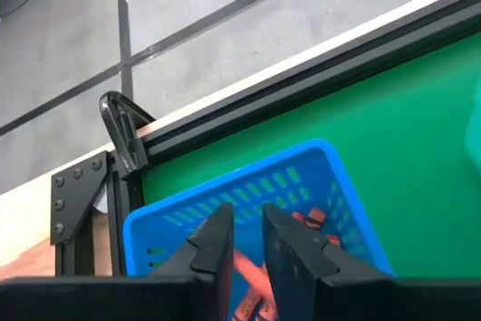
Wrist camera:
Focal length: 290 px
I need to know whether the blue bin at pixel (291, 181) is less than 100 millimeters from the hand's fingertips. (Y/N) Y
